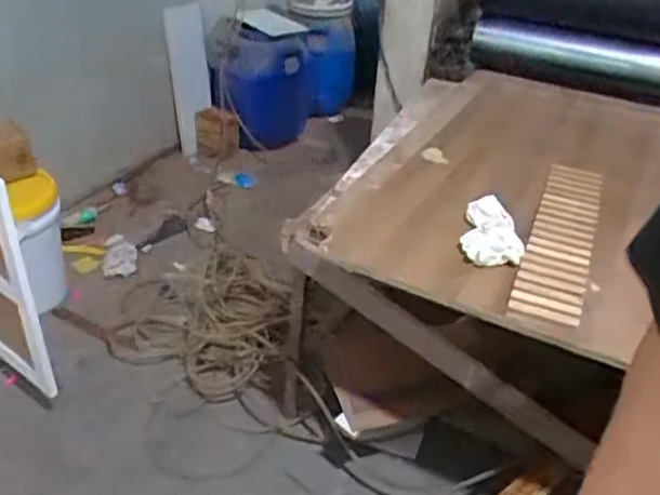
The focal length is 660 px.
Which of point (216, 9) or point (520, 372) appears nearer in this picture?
point (520, 372)

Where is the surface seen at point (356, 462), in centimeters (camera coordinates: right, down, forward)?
(6.5, 52.4, 160.1)

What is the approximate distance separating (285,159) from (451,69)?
3.364 ft

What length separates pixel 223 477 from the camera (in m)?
1.574

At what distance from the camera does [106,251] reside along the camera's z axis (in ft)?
7.179

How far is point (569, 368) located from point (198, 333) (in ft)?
3.336

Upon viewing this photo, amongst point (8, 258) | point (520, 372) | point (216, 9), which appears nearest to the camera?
point (520, 372)

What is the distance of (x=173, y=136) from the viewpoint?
2.448 metres

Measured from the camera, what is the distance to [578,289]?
3.576 feet

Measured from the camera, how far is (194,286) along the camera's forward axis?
83.97 inches

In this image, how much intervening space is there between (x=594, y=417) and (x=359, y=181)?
2.213 ft

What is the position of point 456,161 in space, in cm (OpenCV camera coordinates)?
(28.9, -19.7, 150.7)

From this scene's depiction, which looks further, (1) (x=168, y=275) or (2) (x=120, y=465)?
(1) (x=168, y=275)

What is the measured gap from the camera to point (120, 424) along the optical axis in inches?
66.84

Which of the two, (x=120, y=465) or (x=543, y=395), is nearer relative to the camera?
(x=543, y=395)

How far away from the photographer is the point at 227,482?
1563 millimetres

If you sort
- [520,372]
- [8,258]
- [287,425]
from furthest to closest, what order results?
[287,425] → [8,258] → [520,372]

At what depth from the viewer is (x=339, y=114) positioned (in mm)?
2673

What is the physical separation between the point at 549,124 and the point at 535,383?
0.762 meters

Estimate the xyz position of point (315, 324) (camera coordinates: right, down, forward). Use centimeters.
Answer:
(-3.7, 19.4, 164.3)

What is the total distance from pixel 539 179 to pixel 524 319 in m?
0.652

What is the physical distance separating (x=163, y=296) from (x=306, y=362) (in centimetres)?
66.1

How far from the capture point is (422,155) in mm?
1461
